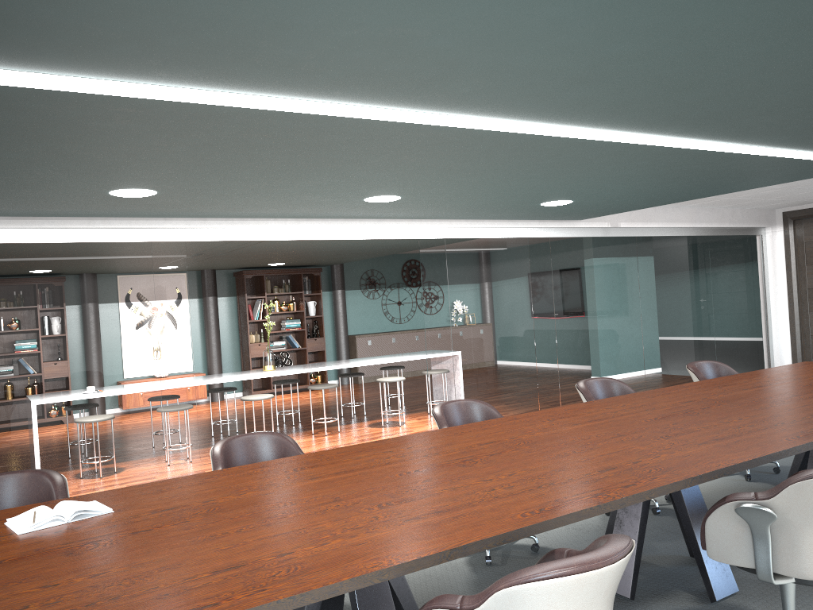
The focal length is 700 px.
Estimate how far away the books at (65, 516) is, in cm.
229.1
